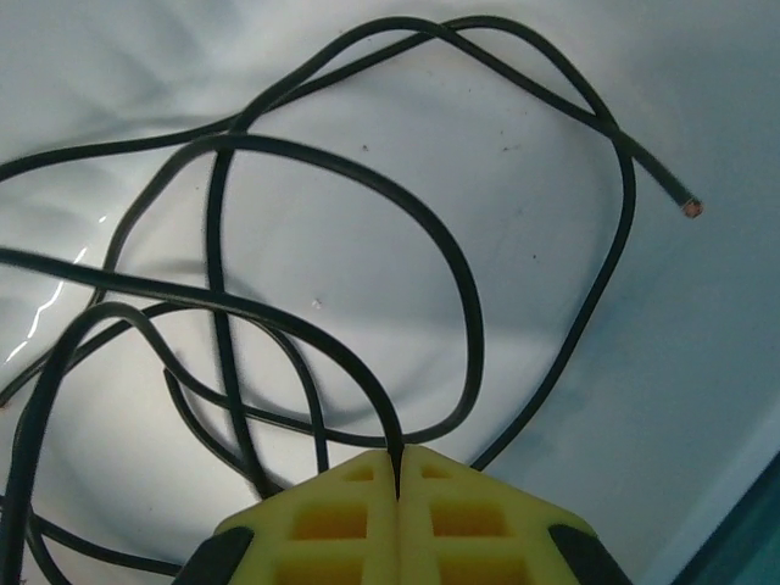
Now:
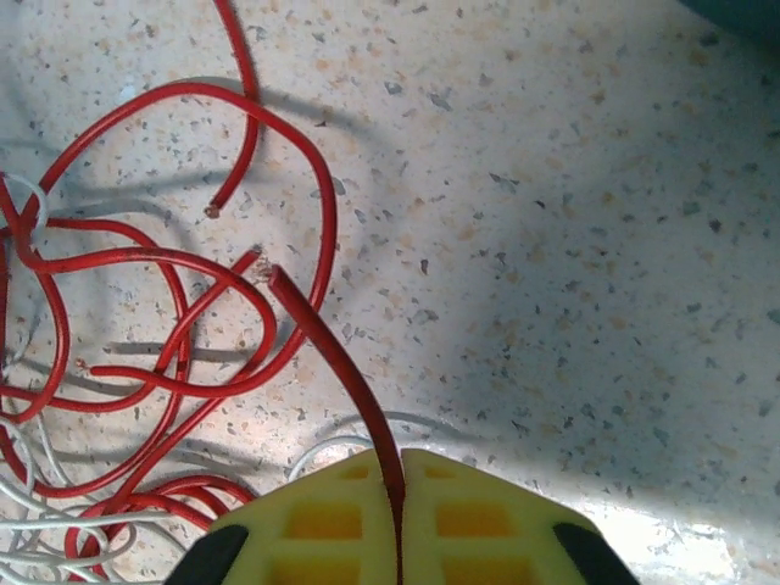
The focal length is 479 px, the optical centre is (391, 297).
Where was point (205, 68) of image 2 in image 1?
out of view
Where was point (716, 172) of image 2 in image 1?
out of view
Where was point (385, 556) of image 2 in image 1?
on the gripper
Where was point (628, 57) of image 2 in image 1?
out of view
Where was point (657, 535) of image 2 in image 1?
out of view
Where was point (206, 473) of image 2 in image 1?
out of view
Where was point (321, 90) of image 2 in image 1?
out of view
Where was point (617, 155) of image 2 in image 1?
out of view
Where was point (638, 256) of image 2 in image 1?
out of view
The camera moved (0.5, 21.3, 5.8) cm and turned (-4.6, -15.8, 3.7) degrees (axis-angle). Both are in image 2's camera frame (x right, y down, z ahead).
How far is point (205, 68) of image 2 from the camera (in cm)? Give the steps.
Match in image 1: out of view, so can't triangulate
Depth ≈ 12.7 cm
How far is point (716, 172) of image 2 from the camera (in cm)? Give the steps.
Match in image 1: out of view, so can't triangulate
Depth ≈ 9.2 cm
